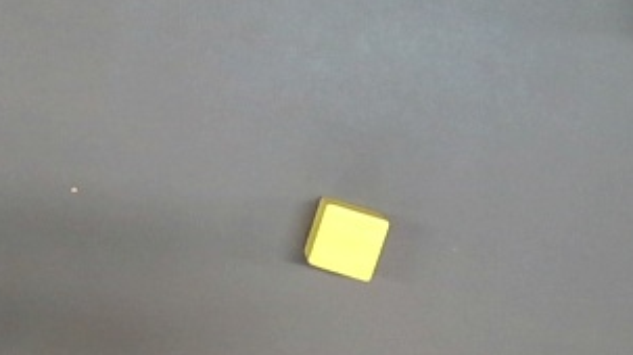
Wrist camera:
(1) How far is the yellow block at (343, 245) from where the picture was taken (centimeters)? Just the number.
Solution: 61
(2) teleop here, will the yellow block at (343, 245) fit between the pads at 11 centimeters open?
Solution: yes
